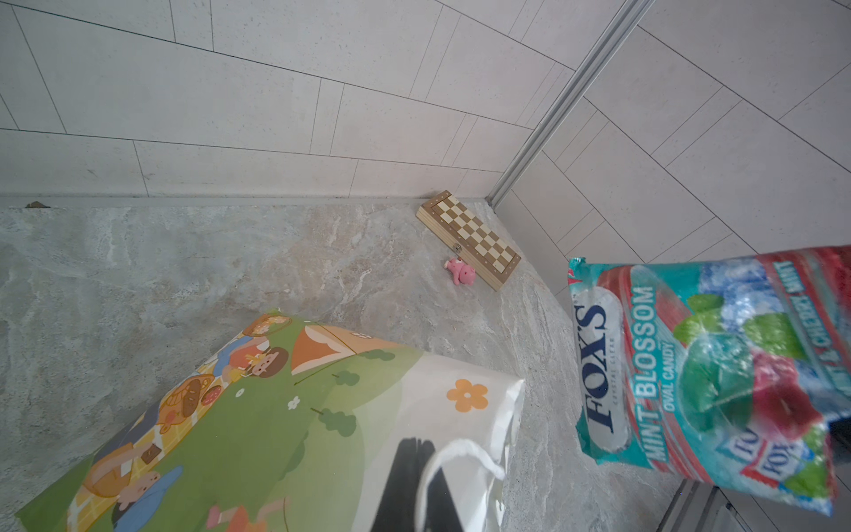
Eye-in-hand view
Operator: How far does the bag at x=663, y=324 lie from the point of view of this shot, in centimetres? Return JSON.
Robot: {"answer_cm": 16}
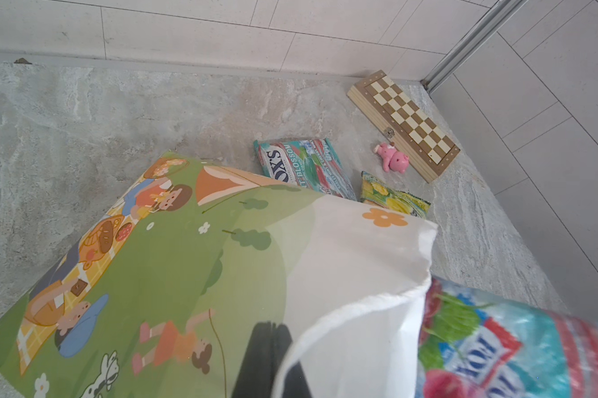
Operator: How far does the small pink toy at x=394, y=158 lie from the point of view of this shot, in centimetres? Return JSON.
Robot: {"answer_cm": 57}
